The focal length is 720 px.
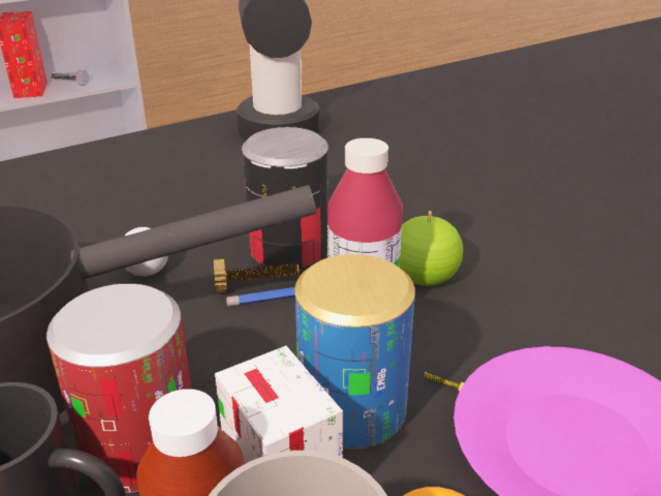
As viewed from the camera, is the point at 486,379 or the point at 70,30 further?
the point at 70,30

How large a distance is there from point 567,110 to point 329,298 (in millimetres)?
669

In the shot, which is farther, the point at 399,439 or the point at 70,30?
the point at 70,30

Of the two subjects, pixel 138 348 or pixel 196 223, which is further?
pixel 196 223

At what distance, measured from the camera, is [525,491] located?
0.432 meters

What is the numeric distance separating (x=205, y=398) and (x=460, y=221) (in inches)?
17.15

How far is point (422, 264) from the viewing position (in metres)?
0.598

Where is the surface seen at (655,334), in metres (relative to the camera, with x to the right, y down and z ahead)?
(0.260, 0.069, 0.574)

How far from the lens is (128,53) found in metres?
1.830

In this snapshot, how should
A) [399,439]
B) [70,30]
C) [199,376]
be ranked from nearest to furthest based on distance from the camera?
[399,439]
[199,376]
[70,30]

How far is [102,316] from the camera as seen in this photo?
41.8cm

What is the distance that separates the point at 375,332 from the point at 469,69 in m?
0.791

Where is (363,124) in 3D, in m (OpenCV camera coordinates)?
(0.042, -0.159, 0.935)

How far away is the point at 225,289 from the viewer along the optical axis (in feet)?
2.006

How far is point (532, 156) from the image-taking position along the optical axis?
853 millimetres

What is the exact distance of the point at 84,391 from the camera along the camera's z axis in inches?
15.78

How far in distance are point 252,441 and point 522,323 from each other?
280 millimetres

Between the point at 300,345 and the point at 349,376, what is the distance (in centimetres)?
3.9

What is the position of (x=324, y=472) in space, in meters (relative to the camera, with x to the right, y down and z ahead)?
(-0.003, 0.102, 0.328)

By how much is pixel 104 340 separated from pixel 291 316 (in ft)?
0.709

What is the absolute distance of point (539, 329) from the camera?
58.1cm

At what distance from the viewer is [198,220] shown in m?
0.510

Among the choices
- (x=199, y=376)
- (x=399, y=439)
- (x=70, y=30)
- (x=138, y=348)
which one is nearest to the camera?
(x=138, y=348)
